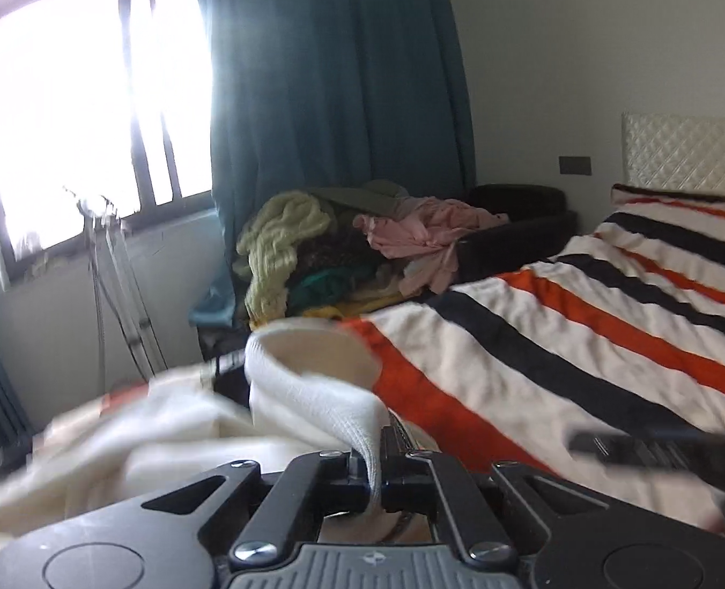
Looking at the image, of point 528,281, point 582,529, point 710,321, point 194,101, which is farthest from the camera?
point 194,101

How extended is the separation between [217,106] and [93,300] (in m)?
0.96

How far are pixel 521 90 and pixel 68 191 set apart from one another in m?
2.06

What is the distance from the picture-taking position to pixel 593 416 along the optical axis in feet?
1.34

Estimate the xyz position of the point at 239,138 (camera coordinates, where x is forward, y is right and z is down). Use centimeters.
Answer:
(154.7, -51.4, -66.5)

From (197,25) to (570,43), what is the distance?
1.72 metres

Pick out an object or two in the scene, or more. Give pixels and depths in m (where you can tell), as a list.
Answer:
- quilted headboard [709, 154]
- cream-white garment [167, 438]
- stand [102, 266]: 1.307 m

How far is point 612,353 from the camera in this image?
21.15 inches

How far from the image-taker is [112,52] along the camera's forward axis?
4.525ft

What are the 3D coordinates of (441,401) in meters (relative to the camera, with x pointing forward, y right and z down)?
(0.505, 0.103, 0.139)

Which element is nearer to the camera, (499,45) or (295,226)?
(295,226)

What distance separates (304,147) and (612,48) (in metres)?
1.45

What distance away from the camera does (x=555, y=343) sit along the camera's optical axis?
603 millimetres

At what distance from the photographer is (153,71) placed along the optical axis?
4.910 feet

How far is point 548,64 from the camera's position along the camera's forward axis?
5.034 ft

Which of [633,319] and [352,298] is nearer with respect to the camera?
[633,319]

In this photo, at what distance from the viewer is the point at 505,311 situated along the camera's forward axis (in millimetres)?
714

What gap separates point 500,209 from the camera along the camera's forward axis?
1986 millimetres
